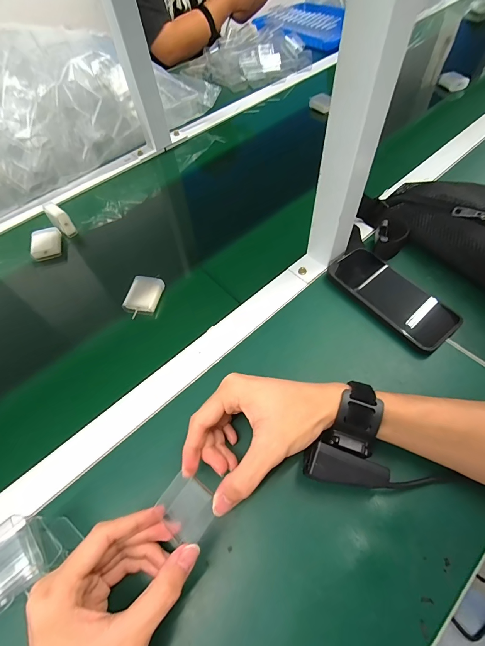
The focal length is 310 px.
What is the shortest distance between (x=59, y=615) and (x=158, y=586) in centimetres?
6.3

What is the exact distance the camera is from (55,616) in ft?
0.66

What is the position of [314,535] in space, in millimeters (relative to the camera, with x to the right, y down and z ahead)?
(64, 189, 275)

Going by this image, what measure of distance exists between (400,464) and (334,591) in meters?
0.12

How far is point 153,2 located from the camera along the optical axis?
2.920ft

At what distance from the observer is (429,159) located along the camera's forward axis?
60.3cm

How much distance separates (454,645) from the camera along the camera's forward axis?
1.162 ft

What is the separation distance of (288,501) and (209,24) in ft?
4.25

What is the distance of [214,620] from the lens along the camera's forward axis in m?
0.25

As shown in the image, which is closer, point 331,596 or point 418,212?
point 331,596

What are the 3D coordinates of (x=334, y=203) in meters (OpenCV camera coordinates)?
(0.108, -0.140, 0.363)

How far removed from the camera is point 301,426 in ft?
0.84

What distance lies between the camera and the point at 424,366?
0.35 meters

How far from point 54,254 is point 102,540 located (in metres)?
0.42

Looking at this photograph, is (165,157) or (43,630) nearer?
(43,630)

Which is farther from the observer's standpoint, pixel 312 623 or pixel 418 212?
pixel 418 212

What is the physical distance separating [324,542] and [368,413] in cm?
12.1

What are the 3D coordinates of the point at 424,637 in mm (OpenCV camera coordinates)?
(141, 244, 240)

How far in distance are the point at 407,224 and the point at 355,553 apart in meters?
0.40

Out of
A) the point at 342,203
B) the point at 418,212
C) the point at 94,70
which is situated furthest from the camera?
the point at 94,70

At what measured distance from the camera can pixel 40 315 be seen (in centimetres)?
168.8

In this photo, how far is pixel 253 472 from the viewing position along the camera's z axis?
0.776 ft

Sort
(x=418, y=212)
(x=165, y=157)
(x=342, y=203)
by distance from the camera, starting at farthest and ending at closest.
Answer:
(x=165, y=157)
(x=418, y=212)
(x=342, y=203)
